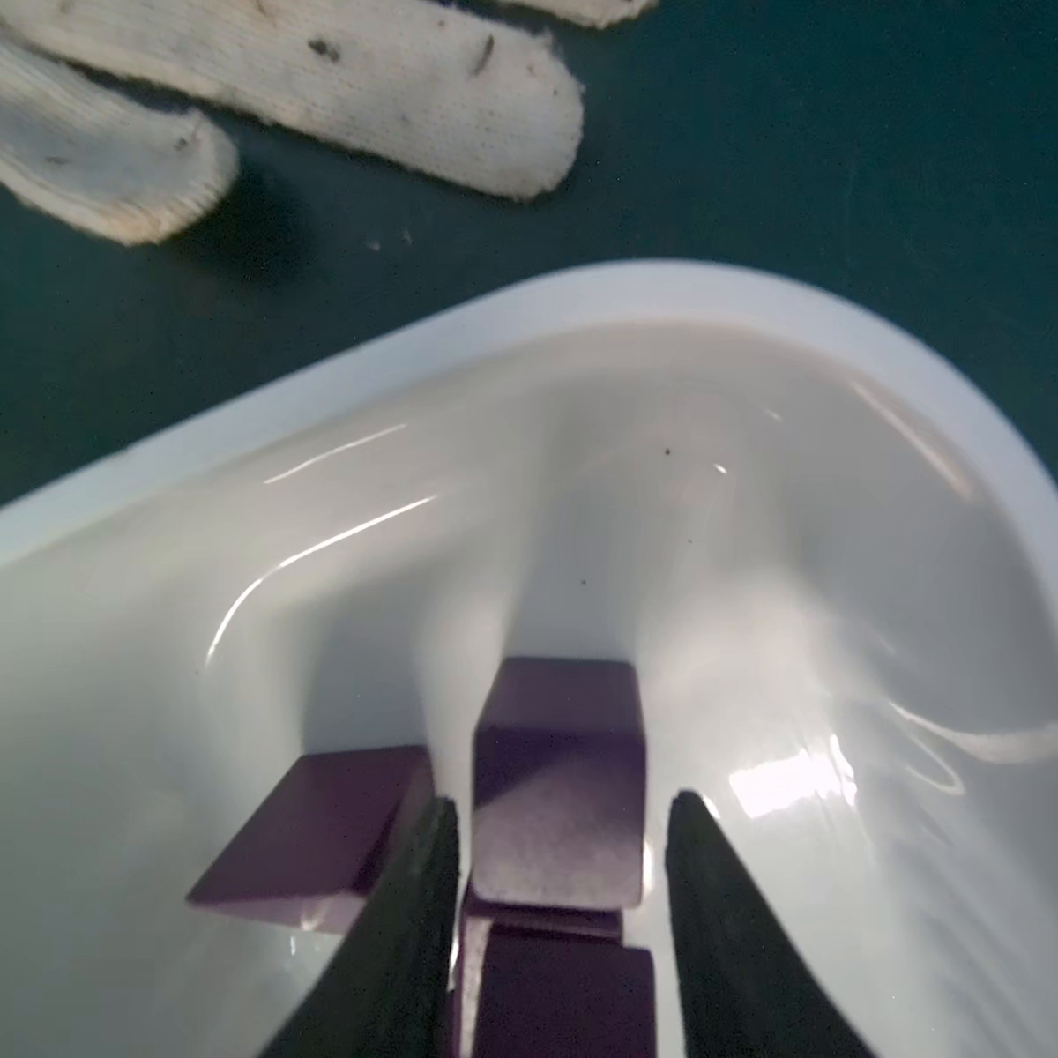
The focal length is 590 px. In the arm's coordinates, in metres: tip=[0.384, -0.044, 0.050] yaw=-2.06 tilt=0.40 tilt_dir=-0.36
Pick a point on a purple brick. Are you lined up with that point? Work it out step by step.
Purple brick: pixel (560, 825)
Spot straight below the gripper: (555, 824)
Offset right in the picture ≈ 0.000 m
Offset up in the picture ≈ 0.000 m
Picture right, in the arm's axes = (cos(yaw), sin(yaw)) = (cos(-2.06), sin(-2.06)) = (-0.470, -0.883)
Picture up, in the arm's axes = (-sin(yaw), cos(yaw)) = (0.883, -0.470)
Move = offset right × picture right + offset up × picture up = 0.000 × (-0.470, -0.883) + 0.000 × (0.883, -0.470) = (0.000, 0.000) m
New position = tip + move = (0.384, -0.044) + (0.000, 0.000) = (0.384, -0.044) m
Distance to move = √(0.000² + 0.000²) = 0.000 m
Lined up (within 0.02 m)? 0.000 < 0.02, so yes
